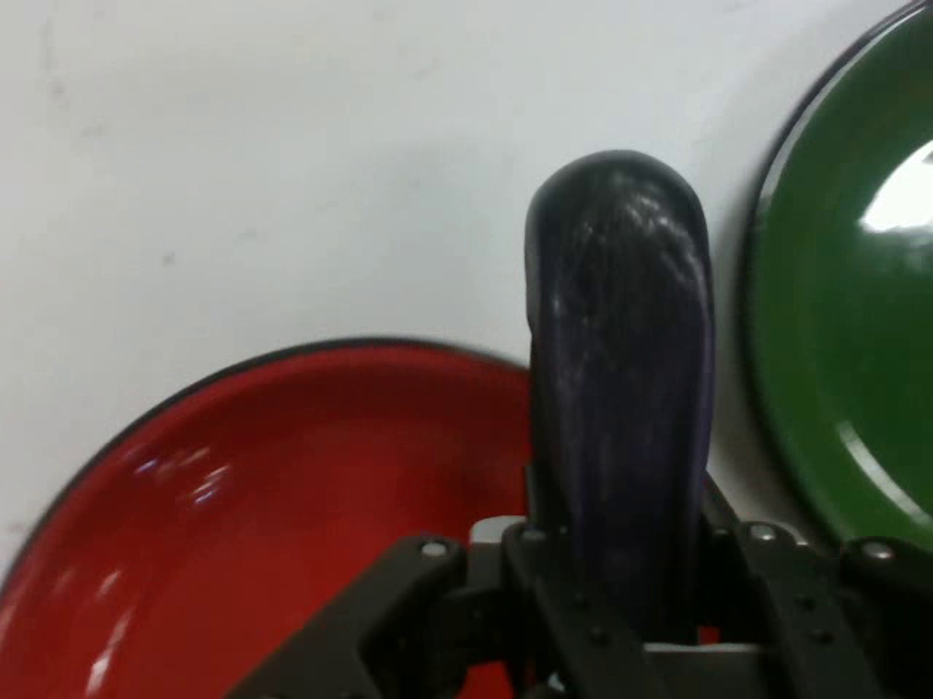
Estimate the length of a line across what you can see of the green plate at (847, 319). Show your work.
Real size ≈ 14.3 cm
Edge pixels: (836, 64), (836, 538)
Size in the image = 538 − 64 = 474 px
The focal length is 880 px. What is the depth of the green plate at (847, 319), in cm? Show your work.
Depth = focal length × real size / size in the image = 880 × 14.3 / 474 = 26.5 cm
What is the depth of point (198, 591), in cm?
29.2
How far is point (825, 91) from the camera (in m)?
0.271
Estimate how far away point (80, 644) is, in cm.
28.4
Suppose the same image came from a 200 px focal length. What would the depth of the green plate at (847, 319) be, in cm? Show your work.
Depth = focal length × real size / size in the image = 200 × 14.3 / 474 = 6.0 cm
